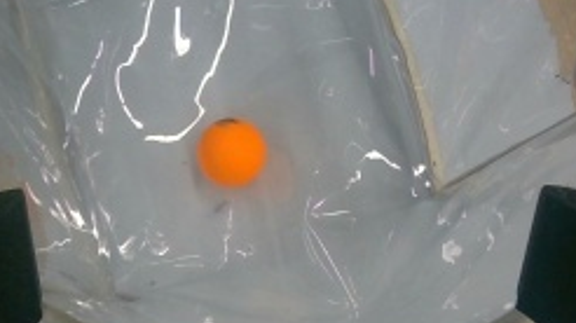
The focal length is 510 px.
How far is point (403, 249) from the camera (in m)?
0.321
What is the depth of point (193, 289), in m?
0.314
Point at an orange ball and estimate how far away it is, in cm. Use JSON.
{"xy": [230, 153], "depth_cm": 29.7}
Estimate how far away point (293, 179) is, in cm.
32.3
